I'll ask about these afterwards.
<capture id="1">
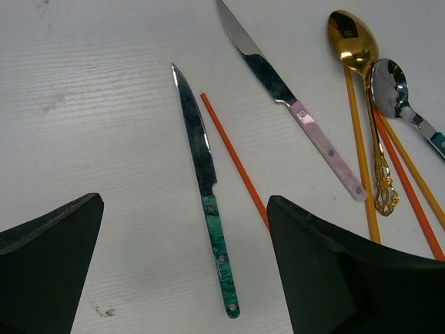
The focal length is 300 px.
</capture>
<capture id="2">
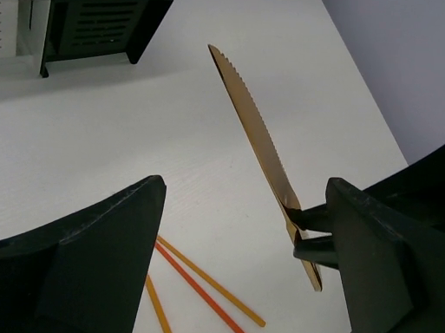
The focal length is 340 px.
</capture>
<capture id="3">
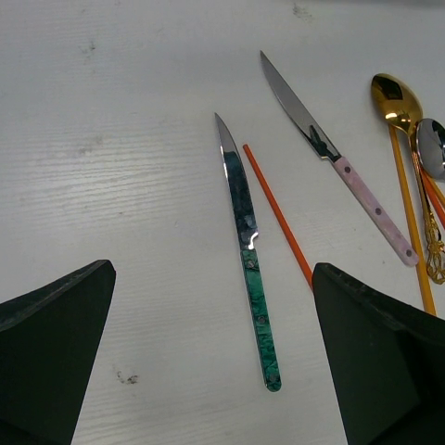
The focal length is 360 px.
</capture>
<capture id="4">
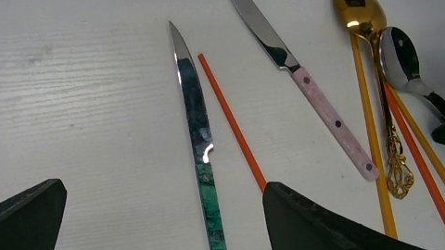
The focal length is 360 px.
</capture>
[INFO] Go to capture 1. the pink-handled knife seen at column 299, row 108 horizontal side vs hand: right
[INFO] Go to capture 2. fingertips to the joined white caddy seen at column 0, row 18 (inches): 10.3
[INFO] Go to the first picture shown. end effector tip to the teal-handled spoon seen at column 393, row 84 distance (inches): 9.1
